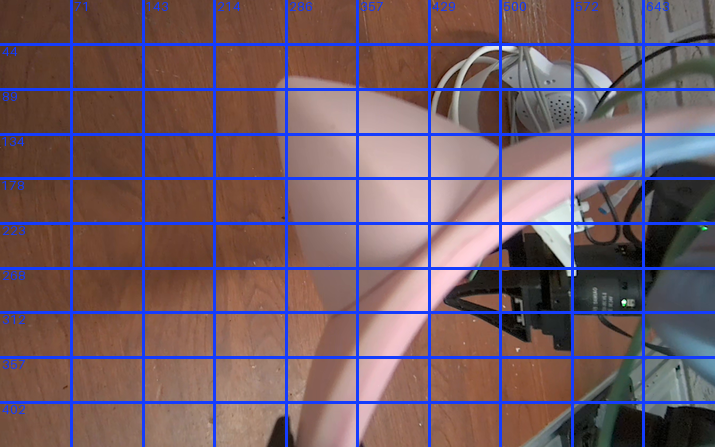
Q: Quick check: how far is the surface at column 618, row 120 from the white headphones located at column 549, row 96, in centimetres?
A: Close to 44.1 centimetres.
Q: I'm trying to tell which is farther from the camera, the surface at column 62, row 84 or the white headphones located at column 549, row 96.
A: The white headphones located at column 549, row 96 are the farther one.
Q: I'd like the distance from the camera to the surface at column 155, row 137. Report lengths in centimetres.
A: Depth: 24.0 centimetres.
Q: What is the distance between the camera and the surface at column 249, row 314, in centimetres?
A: 27.2 centimetres from the camera.
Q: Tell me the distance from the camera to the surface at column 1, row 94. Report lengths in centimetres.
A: 19.1 centimetres, roughly.
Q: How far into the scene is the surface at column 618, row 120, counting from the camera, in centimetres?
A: About 7.0 centimetres.
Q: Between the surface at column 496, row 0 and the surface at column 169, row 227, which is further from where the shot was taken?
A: The farther one is the surface at column 496, row 0.
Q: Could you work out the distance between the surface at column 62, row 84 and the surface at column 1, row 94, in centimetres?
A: Estimated: 3.2 centimetres.
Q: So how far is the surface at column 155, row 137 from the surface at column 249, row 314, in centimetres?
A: Estimated: 14.0 centimetres.
